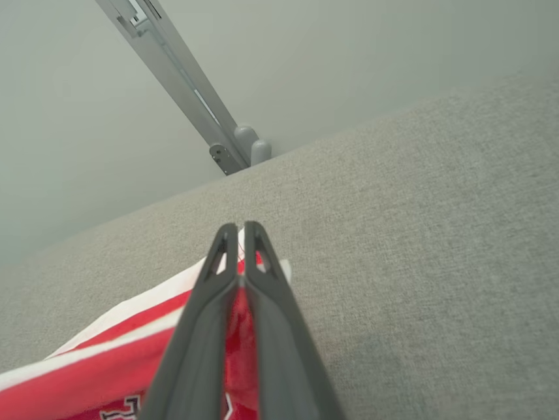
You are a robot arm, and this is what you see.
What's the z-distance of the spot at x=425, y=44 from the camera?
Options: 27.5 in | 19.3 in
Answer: 19.3 in
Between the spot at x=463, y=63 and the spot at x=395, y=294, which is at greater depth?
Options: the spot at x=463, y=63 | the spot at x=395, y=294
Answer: the spot at x=463, y=63
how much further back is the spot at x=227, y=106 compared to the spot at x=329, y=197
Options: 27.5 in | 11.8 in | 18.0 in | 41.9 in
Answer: 11.8 in
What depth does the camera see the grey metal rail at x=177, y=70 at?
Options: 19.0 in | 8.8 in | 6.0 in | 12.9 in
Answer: 19.0 in
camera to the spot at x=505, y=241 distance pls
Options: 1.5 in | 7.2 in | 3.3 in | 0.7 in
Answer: 7.2 in
